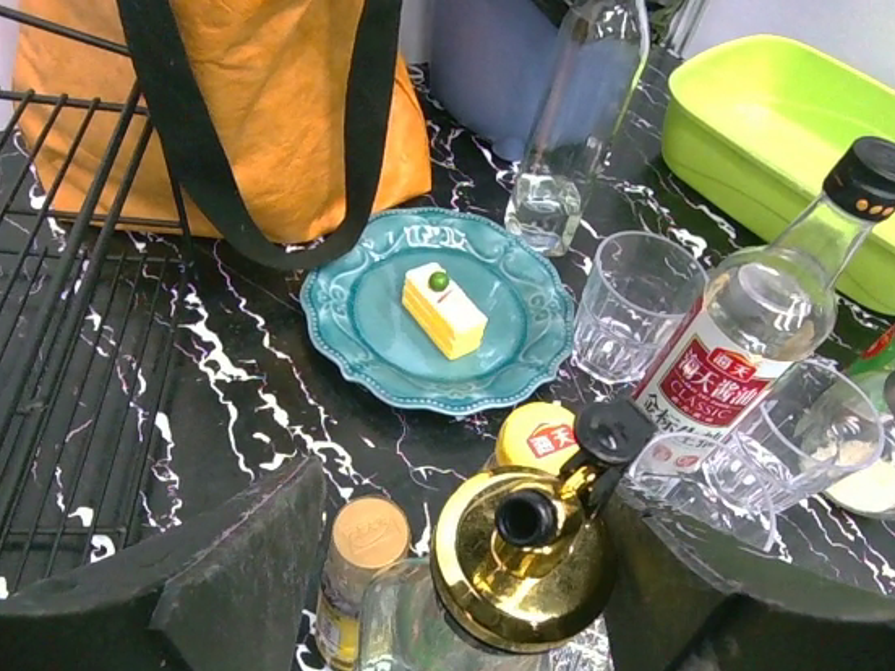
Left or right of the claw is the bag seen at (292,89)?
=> left
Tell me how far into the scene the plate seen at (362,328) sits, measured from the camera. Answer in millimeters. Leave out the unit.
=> 469
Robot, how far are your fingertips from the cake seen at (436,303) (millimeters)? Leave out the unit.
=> 308
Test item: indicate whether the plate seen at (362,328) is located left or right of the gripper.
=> left
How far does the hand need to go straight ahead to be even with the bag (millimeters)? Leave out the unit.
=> 321
